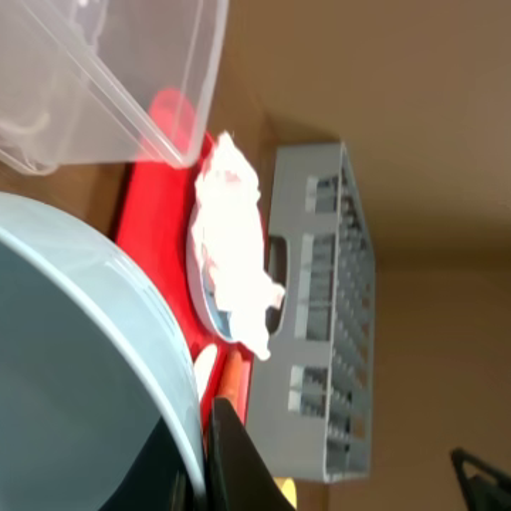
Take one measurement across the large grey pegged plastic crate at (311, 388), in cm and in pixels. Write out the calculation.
Real size ≈ 46.0 cm
Edge pixels: (307, 478), (317, 145)
Size in the image = √((317 - 307)² + (478 - 145)²) = 333 px
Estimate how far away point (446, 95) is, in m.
0.590
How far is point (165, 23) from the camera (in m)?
0.283
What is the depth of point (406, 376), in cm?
104.9
